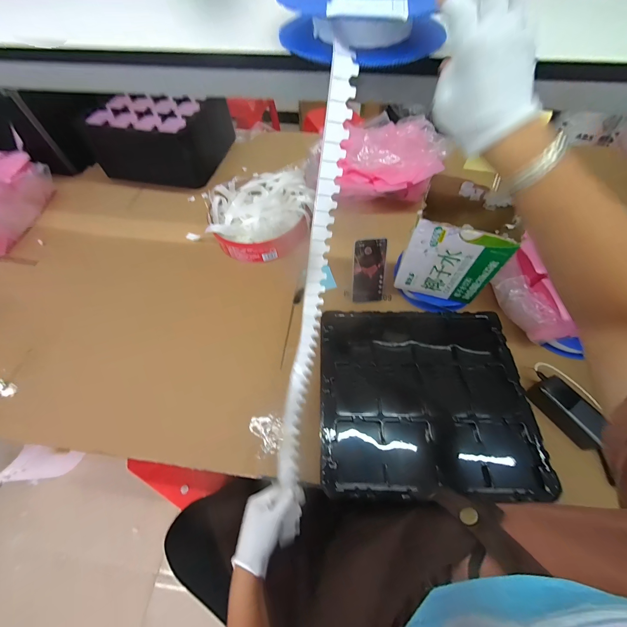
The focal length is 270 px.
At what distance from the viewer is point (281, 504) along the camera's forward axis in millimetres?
449

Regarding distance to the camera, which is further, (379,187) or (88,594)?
(88,594)

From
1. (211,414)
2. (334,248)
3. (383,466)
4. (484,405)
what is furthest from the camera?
(334,248)

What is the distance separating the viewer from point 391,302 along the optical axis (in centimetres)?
71.0

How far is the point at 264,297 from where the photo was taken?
80.7cm

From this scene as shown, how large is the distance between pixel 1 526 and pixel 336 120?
1.81 m

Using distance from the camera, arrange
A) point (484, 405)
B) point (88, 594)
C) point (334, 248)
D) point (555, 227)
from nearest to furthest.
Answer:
point (555, 227) → point (484, 405) → point (334, 248) → point (88, 594)

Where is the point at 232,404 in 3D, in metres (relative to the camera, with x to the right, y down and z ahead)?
(-0.214, 0.238, 0.716)

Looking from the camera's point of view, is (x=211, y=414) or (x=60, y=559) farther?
(x=60, y=559)

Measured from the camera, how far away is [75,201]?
3.050 feet

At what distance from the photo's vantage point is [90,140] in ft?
2.98

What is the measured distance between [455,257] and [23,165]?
1227mm

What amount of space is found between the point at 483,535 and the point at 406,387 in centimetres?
30.5

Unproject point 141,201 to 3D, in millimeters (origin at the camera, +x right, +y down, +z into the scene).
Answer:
(-603, -391, 955)

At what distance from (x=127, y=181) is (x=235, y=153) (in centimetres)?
40.5

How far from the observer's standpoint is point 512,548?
0.708ft

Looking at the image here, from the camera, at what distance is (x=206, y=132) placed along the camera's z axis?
946mm

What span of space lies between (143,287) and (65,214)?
0.52 meters

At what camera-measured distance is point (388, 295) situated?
710 mm

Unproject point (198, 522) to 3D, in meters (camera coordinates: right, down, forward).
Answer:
(-0.236, 0.431, 0.561)

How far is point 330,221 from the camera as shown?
0.38m

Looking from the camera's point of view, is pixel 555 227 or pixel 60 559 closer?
pixel 555 227

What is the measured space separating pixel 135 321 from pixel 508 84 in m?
0.78
